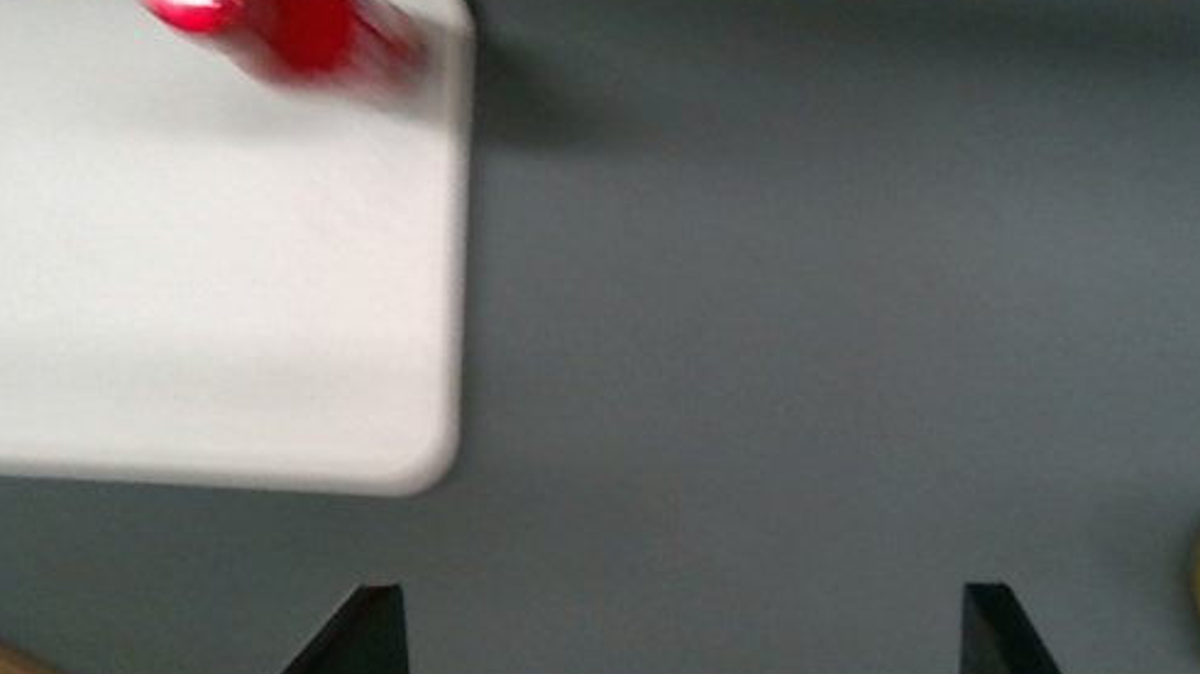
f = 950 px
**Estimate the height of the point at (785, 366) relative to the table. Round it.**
0 centimeters

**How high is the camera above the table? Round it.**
48 centimeters

